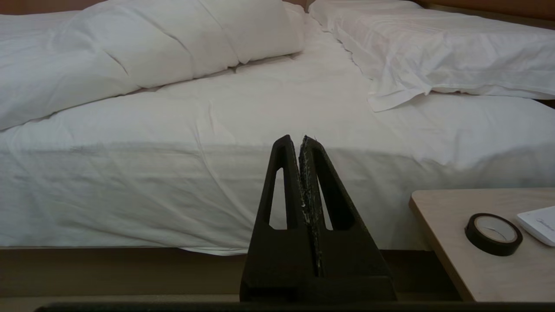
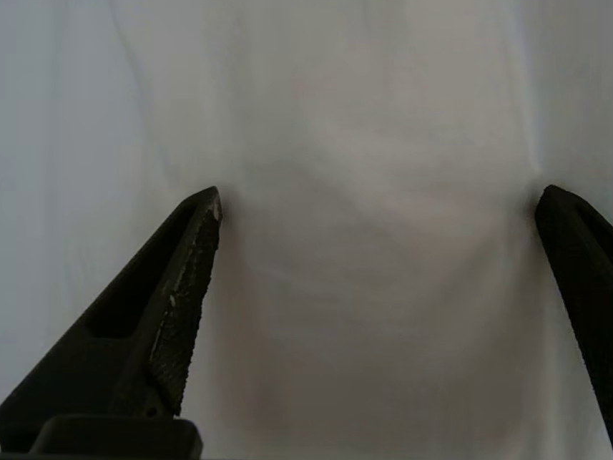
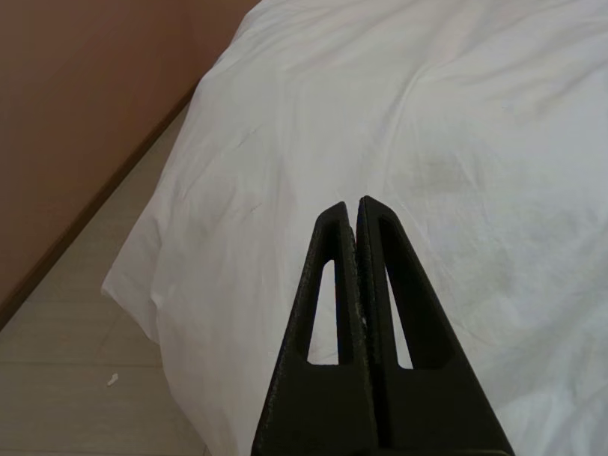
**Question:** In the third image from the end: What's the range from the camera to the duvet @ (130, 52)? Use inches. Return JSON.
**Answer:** {"estimate_in": 21.9}

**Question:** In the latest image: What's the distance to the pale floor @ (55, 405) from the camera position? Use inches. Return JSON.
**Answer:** {"estimate_in": 38.6}

